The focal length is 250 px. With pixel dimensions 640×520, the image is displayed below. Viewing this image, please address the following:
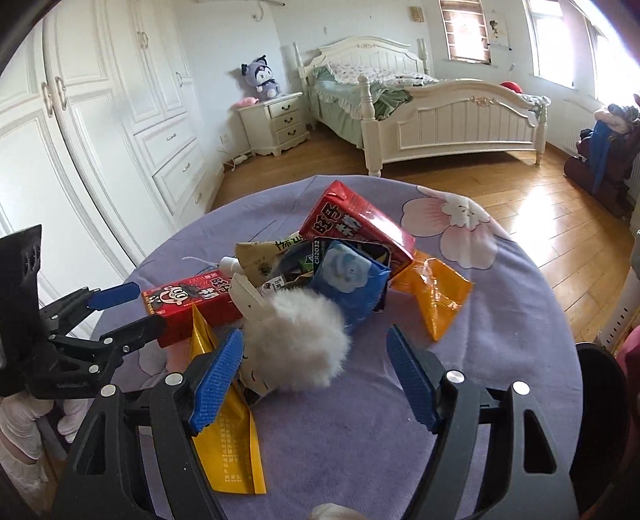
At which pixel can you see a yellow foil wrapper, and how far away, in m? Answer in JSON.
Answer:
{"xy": [224, 424], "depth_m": 0.136}

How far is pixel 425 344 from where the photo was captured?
0.166 meters

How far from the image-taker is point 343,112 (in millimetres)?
1527

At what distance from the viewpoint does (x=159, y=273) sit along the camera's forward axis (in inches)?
11.69

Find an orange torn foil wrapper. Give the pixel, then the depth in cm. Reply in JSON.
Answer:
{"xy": [434, 296], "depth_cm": 17.6}

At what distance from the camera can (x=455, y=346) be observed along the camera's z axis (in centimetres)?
15.7

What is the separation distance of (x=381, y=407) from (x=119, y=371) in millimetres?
272

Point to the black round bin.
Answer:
[600,384]

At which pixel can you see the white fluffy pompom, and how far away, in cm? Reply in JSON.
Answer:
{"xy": [298, 340], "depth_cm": 14.0}

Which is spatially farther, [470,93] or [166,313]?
[470,93]

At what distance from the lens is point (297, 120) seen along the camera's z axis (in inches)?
90.54

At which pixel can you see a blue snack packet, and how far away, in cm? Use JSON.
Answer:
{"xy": [348, 280], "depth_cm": 17.7}

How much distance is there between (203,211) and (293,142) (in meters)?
1.375

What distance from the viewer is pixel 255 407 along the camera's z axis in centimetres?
15.7

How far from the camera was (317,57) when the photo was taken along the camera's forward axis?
220.6 centimetres

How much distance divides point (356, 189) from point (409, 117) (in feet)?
4.089

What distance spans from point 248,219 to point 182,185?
118.8 cm

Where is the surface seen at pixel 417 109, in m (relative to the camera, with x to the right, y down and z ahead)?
(0.601, -0.921, 1.136)

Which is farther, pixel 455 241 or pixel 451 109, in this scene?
pixel 451 109

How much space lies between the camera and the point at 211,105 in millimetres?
1894

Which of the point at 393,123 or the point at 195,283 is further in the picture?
the point at 393,123

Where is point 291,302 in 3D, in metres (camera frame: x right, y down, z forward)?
(-0.014, 0.022, 0.150)
